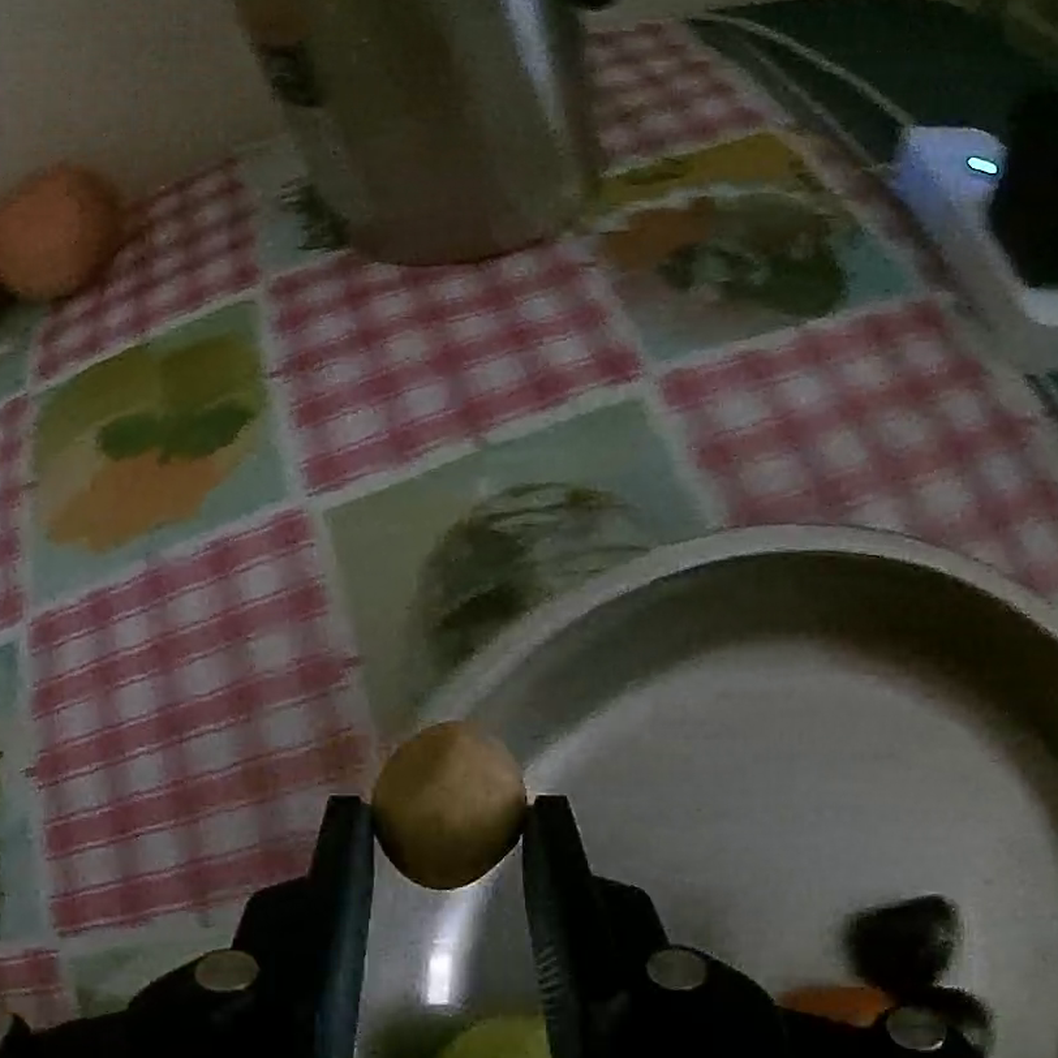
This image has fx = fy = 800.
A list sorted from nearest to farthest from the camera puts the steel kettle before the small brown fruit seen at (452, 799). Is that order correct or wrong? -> wrong
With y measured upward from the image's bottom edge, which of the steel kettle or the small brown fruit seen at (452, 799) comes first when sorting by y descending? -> the steel kettle
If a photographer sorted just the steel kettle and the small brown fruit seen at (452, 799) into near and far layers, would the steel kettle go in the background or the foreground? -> the background
